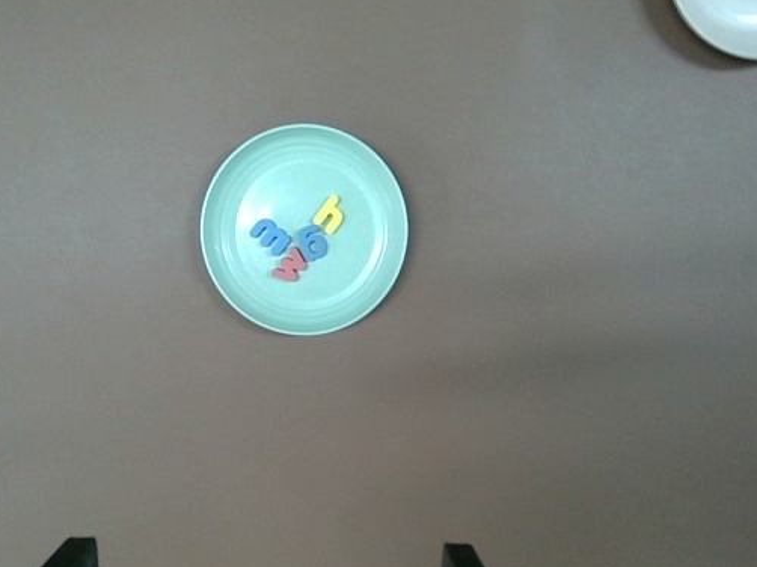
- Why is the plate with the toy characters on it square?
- It isn't square; it's round.
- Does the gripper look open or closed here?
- The gripper looks open, with its two dark fingertips well apart at the bottom edge.
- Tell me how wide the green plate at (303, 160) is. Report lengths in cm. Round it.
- About 20 cm.
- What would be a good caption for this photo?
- Colorful toy characters rest on a round plate on a plain brownish-gray surface.
